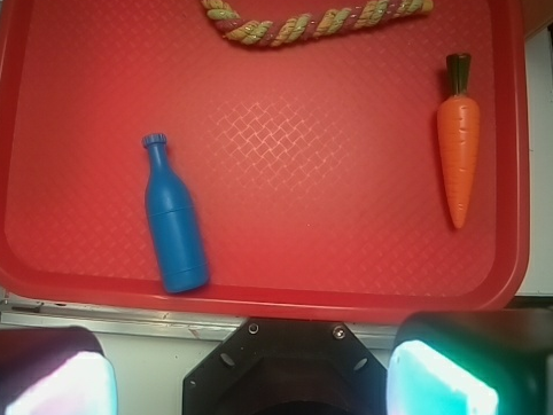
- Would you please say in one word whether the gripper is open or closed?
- Open
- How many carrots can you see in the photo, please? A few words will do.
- Just one carrot.
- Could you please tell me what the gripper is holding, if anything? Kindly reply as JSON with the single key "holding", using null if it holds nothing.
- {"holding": null}
- what depth is the red tray at 351,214 at
- 301 mm.
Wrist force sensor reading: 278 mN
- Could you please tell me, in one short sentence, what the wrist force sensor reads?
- The wrist force sensor reads 278 mN.
- What depth would a depth sensor at the camera report for the toy carrot at 458,151?
- 291 mm.
